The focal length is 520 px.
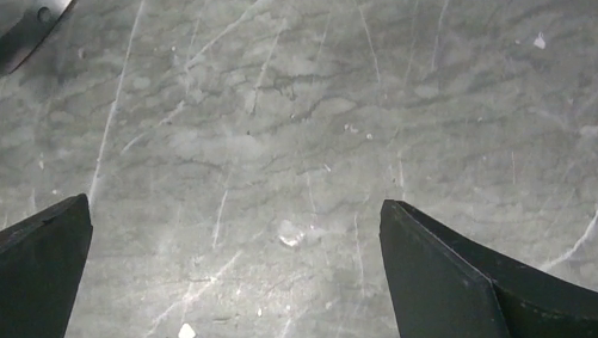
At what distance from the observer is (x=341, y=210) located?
0.246 meters

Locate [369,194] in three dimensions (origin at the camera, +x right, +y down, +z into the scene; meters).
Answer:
(0.032, 0.011, 0.242)

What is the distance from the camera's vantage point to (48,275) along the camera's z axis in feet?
0.379

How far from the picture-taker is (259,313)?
26.2 centimetres

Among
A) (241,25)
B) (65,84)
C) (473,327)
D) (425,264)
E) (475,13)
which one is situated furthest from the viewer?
(65,84)

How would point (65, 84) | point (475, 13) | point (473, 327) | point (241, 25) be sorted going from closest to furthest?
point (473, 327), point (475, 13), point (241, 25), point (65, 84)

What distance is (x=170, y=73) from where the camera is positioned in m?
0.260

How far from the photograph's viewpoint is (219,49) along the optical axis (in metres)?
0.252

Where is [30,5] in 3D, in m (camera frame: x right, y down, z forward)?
(-0.152, -0.092, 0.276)

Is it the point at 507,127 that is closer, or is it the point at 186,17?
the point at 507,127

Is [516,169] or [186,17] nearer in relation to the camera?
[516,169]

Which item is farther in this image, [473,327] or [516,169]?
[516,169]

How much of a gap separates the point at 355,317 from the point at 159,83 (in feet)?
0.496

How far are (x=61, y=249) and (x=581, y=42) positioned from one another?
20.7 cm

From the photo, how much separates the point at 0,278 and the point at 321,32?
0.181 metres

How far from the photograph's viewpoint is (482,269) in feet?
0.307

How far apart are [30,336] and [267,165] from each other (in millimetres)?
156

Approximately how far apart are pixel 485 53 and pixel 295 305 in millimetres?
145

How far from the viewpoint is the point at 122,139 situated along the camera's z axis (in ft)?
0.888

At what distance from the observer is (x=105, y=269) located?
11.09 inches

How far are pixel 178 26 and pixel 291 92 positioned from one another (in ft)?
0.225

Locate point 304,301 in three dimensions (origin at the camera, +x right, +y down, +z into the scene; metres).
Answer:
(0.002, 0.064, 0.255)

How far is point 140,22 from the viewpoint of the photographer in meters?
0.261
